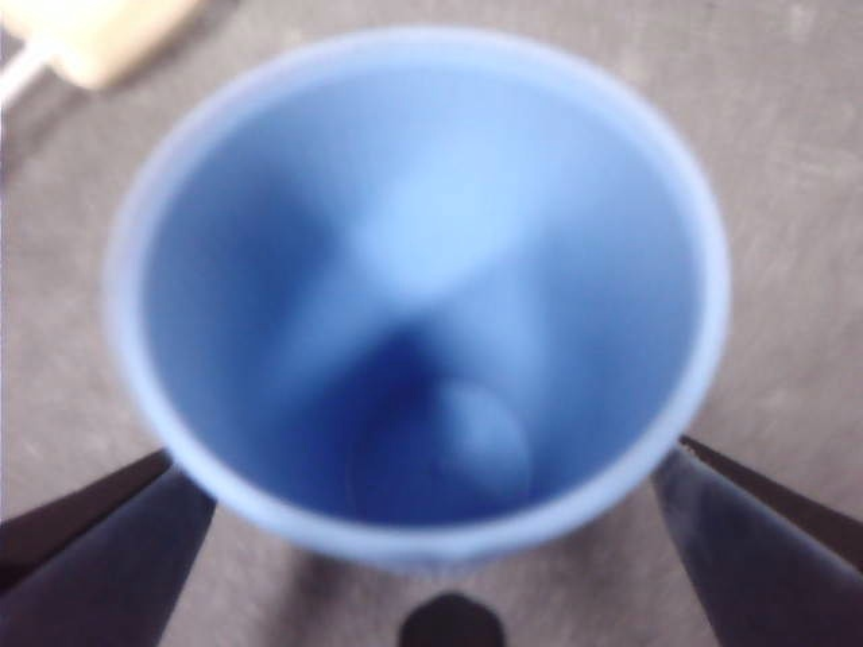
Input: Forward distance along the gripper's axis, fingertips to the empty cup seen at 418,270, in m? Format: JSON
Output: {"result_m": 0.019}
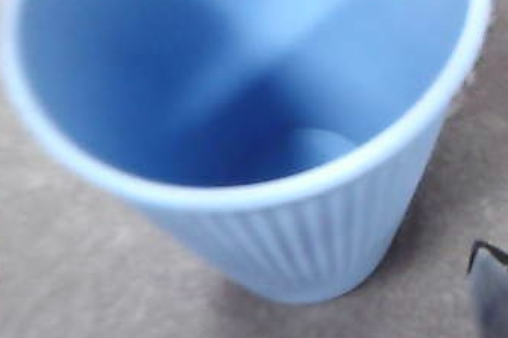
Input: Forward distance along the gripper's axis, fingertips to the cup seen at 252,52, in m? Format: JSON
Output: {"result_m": 0.054}
